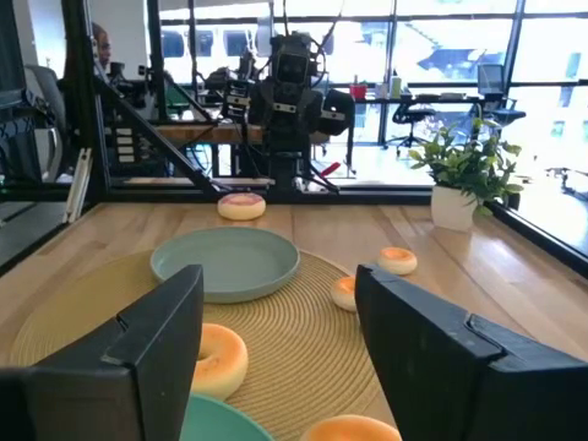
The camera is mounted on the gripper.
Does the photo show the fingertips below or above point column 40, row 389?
In the photo, the fingertips are above point column 40, row 389.
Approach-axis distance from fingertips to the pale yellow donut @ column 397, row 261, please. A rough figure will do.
That'd be 0.34 metres.
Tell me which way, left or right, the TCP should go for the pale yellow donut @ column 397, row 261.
Right, judging by the image.
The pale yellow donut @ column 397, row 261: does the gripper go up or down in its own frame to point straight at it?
Shift down.
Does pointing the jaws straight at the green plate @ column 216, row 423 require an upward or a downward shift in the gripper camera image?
Needs to go down.
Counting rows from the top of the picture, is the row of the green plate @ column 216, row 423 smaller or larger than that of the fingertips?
The row number is larger for the green plate @ column 216, row 423.
